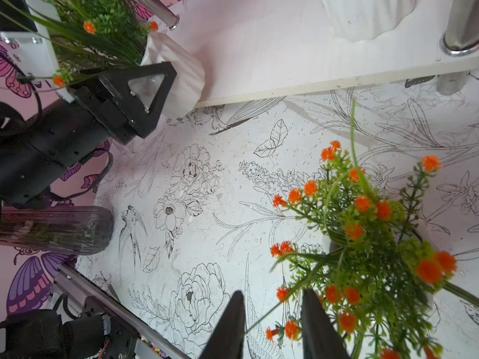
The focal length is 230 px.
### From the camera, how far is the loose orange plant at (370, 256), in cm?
12.5 cm.

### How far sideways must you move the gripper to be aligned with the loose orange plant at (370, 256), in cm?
Right: 5.4 cm.

